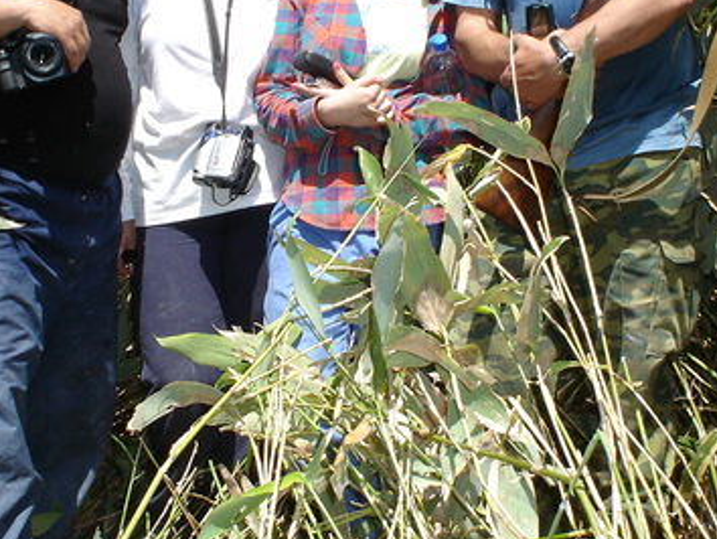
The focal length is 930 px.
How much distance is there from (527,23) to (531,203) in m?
0.34

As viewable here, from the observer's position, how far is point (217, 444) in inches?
81.1

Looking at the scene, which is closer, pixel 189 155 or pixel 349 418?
pixel 349 418

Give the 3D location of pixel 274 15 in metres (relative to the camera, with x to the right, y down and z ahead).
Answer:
(-0.19, -0.58, 2.10)

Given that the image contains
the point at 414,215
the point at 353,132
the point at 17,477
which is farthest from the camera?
the point at 353,132

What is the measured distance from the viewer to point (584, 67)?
1.04 metres

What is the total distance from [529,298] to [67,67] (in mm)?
1012

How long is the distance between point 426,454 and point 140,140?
1230 mm

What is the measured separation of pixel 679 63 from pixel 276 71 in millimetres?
809

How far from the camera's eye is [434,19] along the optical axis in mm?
1964

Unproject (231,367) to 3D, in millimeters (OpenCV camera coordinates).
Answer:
(-151, 116, 1108)

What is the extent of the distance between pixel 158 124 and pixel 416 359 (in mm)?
1183

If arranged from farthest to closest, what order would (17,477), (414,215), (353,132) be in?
1. (353,132)
2. (17,477)
3. (414,215)

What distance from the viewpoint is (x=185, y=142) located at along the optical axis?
2.00 metres

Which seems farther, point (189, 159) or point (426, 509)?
point (189, 159)

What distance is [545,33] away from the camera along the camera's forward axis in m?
1.72

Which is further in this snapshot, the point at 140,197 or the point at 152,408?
the point at 140,197

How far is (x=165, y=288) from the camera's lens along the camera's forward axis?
6.43ft

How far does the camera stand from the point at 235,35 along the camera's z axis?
2052 mm

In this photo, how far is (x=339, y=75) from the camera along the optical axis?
1.87 m

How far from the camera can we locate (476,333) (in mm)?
1768

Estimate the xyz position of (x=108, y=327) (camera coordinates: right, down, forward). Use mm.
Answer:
(-526, 121, 1938)

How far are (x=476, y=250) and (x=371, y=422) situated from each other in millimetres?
266
